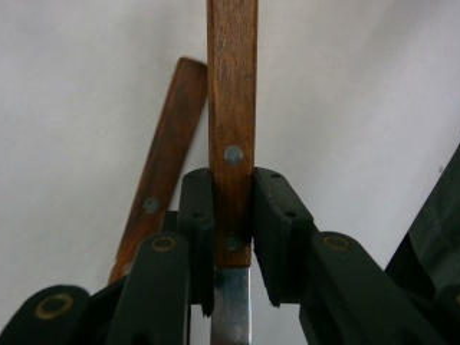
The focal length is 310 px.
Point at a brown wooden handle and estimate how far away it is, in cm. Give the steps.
Position in the image: (187, 92)
Edges: (144, 169), (178, 180)
Apparent size = √((178 - 144)² + (180 - 169)²) = 36 px
Actual size ≈ 1.4 cm
Distance from the camera = focal length · actual size / apparent size = 310 · 1.4 / 36 = 12.1 cm
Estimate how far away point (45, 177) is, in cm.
12.3
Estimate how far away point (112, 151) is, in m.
0.129
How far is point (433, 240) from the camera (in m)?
0.233
